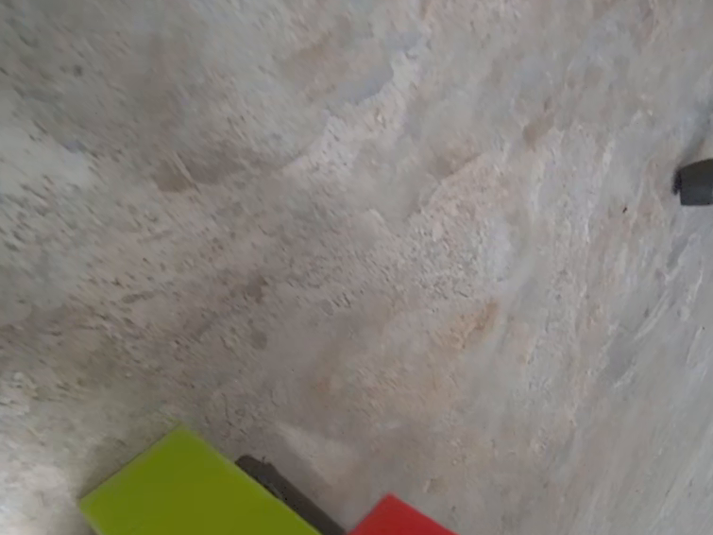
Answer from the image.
1. Q: distance between the spot at pixel x=677, y=111 and the spot at pixel x=399, y=98?
[A] 18 in [B] 11 in [C] 6 in
[C]
2. Estimate how far from the lens the spot at pixel x=117, y=131 is.
[A] 10 in [B] 5 in [C] 2 in
[B]
3. The spot at pixel x=399, y=98 or the spot at pixel x=180, y=42: which one is farther away from the camera?
[A] the spot at pixel x=180, y=42 [B] the spot at pixel x=399, y=98
[B]
4. camera to the spot at pixel x=677, y=111 distance pls
[A] 22 in [B] 85 in [C] 11 in [D] 43 in
[C]
